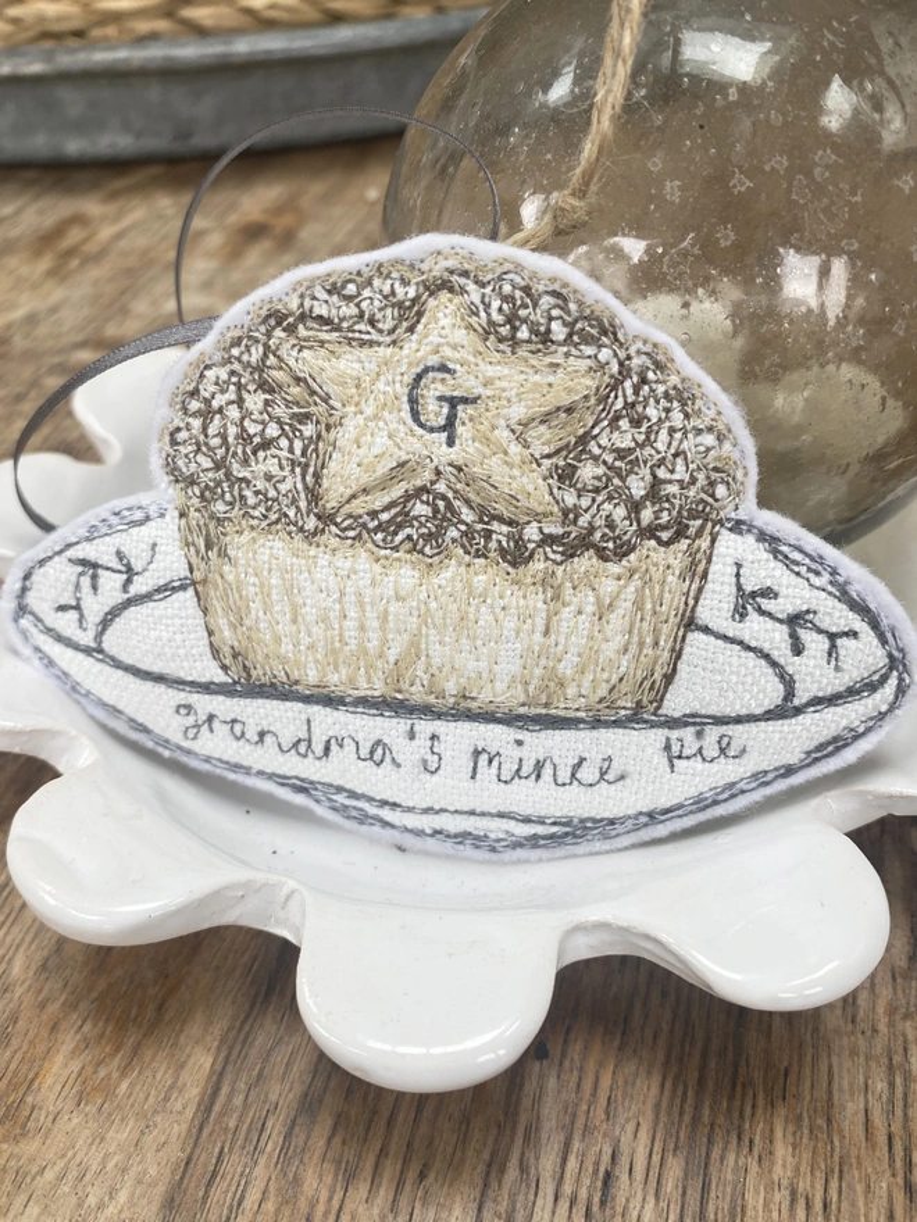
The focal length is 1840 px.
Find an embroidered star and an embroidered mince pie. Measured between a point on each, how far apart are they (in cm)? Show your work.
Embroidered star: pixel (439, 414), depth ≈ 22.2 cm
Embroidered mince pie: pixel (449, 492), depth ≈ 22.6 cm
Difference across the image ≈ 0.9 cm
Depth difference = 22.6 - 22.2 = 0.4 cm
Total distance = sqrt(difference across the image^2 + depth difference^2) = sqrt(0.9^2 + 0.4^2) = 1.0 cm
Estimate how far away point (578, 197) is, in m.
0.222
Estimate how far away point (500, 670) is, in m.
0.235
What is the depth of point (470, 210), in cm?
23.7
